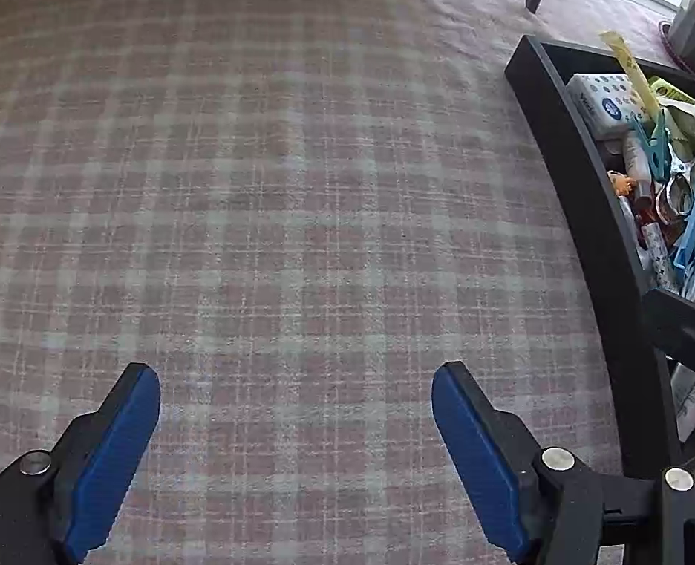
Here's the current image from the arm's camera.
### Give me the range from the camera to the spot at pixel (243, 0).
358 mm.

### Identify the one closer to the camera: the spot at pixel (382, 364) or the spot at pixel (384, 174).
The spot at pixel (382, 364).

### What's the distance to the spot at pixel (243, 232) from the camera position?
281 mm.

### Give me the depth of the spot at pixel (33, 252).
248 mm.

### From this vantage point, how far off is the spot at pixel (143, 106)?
300 mm.

